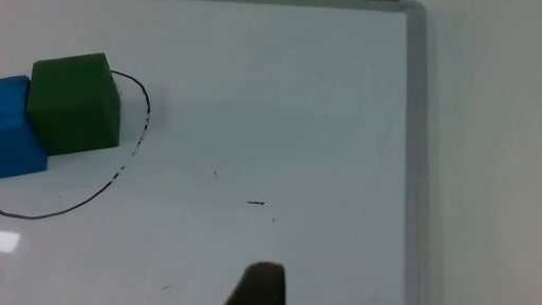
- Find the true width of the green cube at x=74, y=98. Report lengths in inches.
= 2.7
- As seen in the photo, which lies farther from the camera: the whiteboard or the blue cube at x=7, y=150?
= whiteboard
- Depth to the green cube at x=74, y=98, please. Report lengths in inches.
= 17.1
